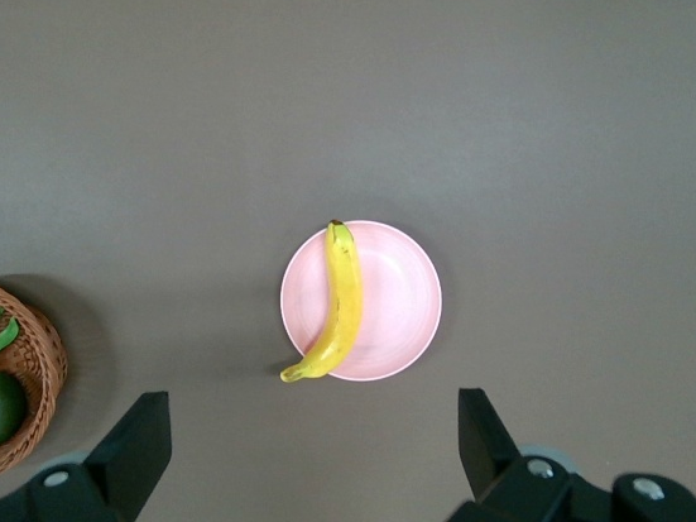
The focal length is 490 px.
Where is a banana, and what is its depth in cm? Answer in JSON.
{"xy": [334, 345], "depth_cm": 57.3}
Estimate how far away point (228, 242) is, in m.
0.63
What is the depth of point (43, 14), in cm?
62.9
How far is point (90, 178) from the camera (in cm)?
63.1
